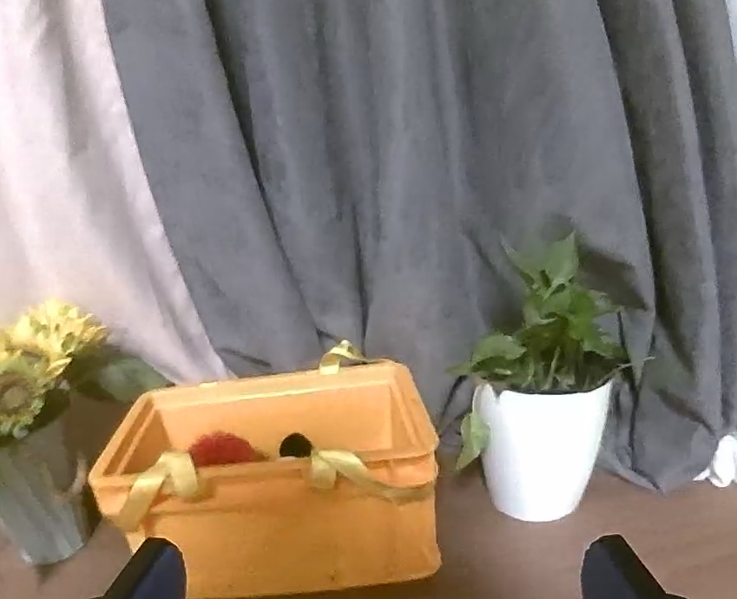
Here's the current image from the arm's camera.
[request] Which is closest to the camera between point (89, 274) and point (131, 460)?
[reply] Point (131, 460).
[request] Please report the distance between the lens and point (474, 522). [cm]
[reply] Around 51 cm.
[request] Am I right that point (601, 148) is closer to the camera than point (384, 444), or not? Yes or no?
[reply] Yes.
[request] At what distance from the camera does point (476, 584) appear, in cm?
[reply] Around 42 cm.
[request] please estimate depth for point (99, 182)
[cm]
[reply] Around 54 cm.
